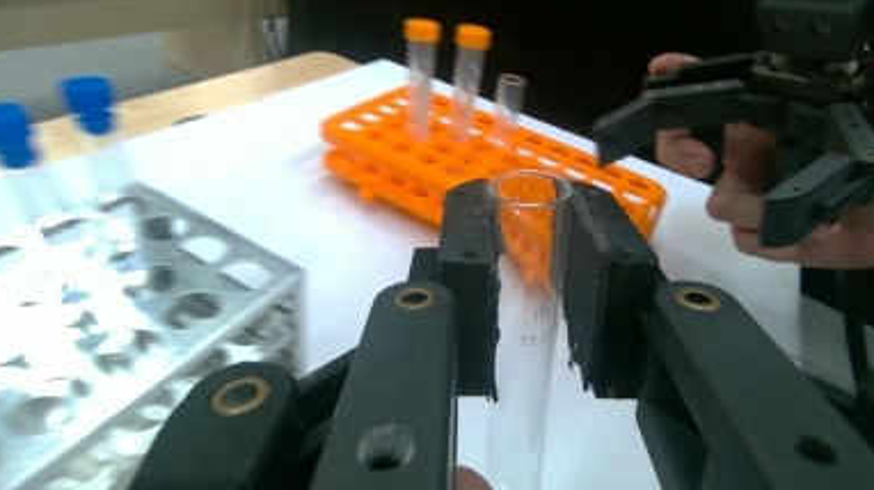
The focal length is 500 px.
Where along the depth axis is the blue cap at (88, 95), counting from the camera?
18.8 centimetres
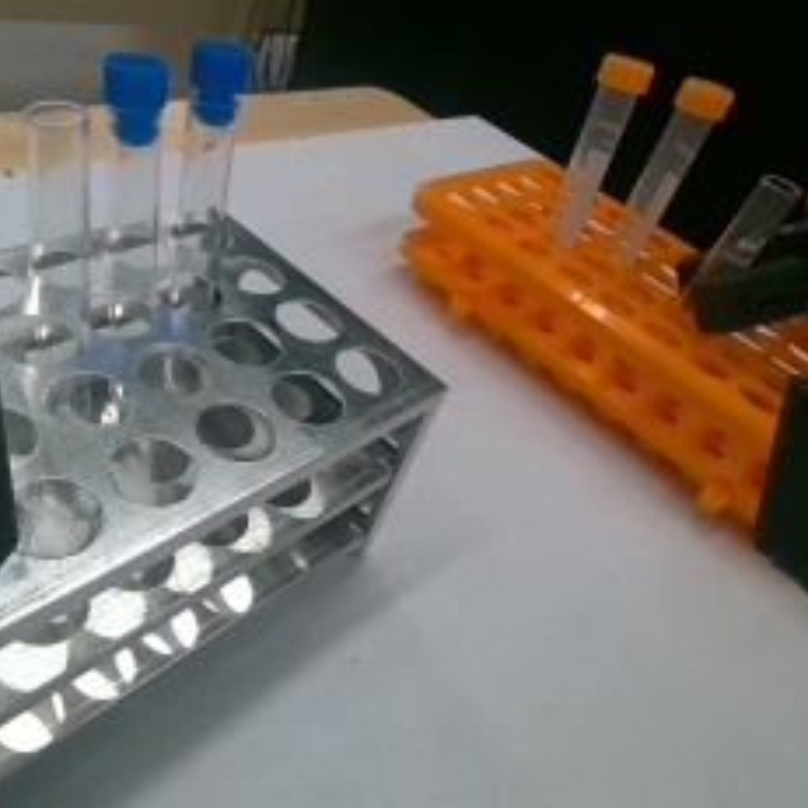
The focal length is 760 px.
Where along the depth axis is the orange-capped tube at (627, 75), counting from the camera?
31.4 centimetres
